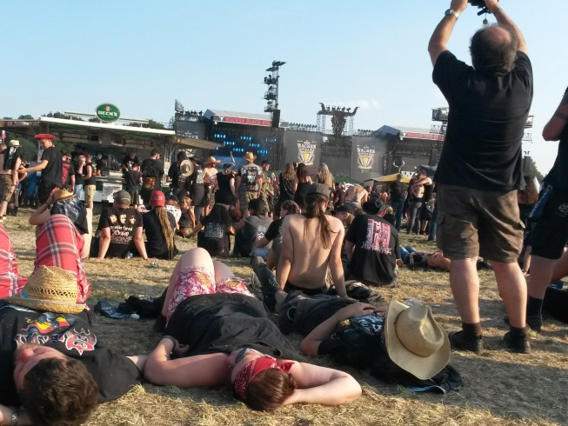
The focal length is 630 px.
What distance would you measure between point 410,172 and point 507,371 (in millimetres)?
47338

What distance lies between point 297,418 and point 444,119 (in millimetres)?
55468

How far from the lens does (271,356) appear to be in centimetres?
304

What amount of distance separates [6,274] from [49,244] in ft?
1.02

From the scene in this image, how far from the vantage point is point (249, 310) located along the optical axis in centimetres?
367

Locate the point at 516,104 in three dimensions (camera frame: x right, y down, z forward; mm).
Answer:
(1455, -680, 4051)

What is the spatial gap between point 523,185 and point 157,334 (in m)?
2.59

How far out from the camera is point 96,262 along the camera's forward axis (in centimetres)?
756

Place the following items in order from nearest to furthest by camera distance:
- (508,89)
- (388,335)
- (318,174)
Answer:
(388,335), (508,89), (318,174)

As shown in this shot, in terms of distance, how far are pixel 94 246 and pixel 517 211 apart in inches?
224

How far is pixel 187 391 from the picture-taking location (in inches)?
120

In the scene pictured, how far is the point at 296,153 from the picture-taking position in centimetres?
4882

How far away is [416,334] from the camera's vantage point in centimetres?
325

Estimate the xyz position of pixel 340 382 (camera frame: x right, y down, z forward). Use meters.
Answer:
(0.27, 0.81, 3.00)

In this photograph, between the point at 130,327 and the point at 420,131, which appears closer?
the point at 130,327

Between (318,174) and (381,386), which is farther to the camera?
(318,174)

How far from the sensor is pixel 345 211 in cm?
794

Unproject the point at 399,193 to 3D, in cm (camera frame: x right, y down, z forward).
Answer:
(296, -50, 1632)

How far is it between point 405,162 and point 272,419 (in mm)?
50799

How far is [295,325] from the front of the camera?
175 inches

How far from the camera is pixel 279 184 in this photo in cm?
1359

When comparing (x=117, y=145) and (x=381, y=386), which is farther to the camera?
(x=117, y=145)

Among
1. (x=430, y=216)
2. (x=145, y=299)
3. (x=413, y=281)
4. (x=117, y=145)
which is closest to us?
(x=145, y=299)
